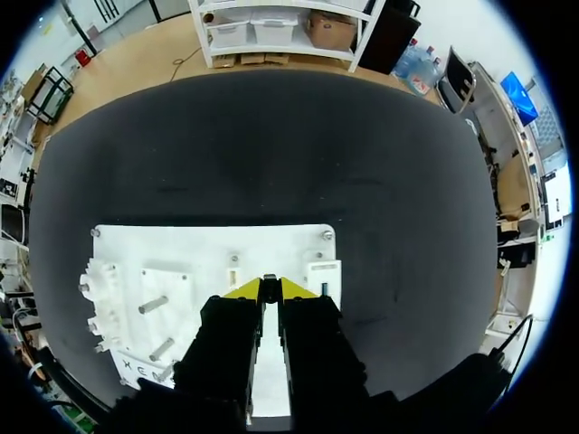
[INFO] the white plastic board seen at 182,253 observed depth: 0.167 m
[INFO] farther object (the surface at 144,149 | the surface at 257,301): the surface at 144,149
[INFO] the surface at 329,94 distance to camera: 0.218 m
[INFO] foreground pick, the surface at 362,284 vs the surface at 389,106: the surface at 362,284
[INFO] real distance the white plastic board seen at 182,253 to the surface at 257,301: 0.115 m
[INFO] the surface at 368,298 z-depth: 0.174 m
